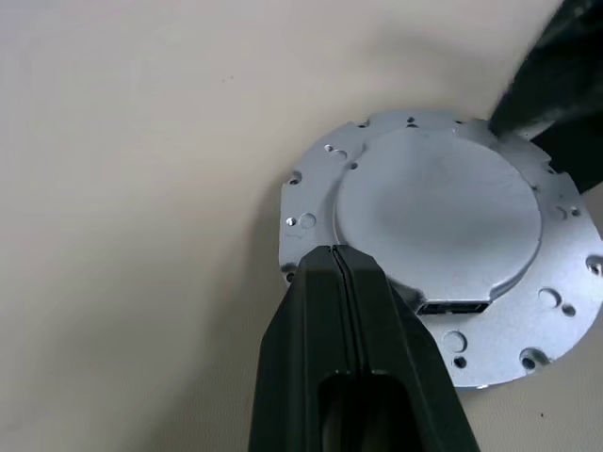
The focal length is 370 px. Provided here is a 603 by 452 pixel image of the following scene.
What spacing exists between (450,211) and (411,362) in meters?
0.057

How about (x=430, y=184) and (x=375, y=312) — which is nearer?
(x=375, y=312)

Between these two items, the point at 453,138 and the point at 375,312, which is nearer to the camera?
the point at 375,312

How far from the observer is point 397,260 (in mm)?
95

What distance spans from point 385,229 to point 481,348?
0.123ft

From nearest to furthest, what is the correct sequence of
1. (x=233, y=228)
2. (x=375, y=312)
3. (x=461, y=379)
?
(x=375, y=312) → (x=461, y=379) → (x=233, y=228)

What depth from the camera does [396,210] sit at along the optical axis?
103 millimetres

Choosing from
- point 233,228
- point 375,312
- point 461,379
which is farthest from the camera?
point 233,228

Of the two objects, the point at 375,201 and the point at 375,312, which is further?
the point at 375,201

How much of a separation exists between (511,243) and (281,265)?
0.062 m

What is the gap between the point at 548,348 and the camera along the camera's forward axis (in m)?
0.090

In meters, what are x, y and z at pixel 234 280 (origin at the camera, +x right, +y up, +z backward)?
(-0.022, -0.019, -0.125)

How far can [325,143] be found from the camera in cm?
12.9

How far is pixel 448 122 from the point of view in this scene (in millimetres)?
127

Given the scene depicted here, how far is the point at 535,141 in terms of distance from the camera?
134 millimetres

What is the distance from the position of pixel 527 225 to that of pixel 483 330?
3.3 centimetres

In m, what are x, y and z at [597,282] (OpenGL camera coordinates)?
(0.079, -0.015, -0.097)

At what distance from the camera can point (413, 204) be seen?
0.340ft

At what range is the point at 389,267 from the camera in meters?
0.095

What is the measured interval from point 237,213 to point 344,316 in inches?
3.31

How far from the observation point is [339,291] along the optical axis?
0.069 meters

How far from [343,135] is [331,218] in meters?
0.037

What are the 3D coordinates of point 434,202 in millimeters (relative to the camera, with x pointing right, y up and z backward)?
(38, 6, -104)
